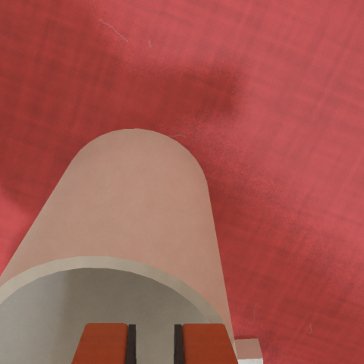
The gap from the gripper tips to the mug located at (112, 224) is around 3.2cm.
